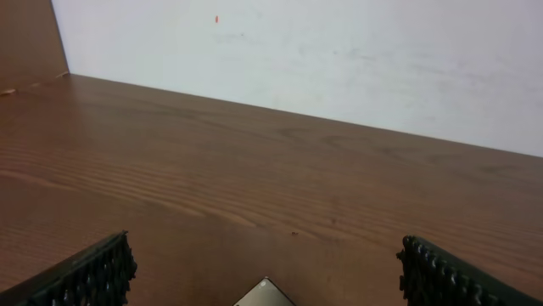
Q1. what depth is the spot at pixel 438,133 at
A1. 611 mm.

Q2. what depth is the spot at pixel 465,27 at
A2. 500 mm.

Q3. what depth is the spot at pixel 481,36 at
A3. 504 mm.

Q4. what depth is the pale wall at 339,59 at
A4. 557 mm.

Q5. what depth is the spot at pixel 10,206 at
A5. 298 mm.

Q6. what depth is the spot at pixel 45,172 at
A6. 348 mm.

